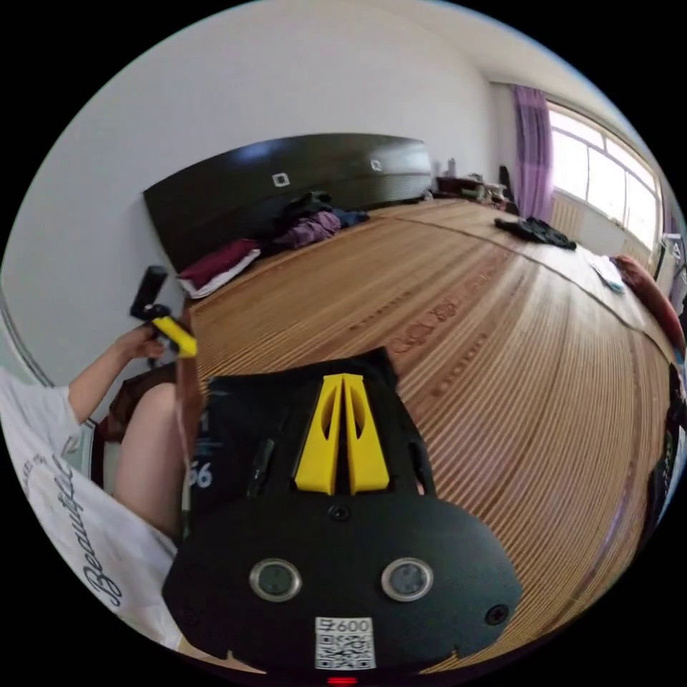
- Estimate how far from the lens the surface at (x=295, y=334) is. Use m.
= 0.461
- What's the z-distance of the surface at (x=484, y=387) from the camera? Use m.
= 0.292
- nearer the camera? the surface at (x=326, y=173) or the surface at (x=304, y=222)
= surface at (x=304, y=222)
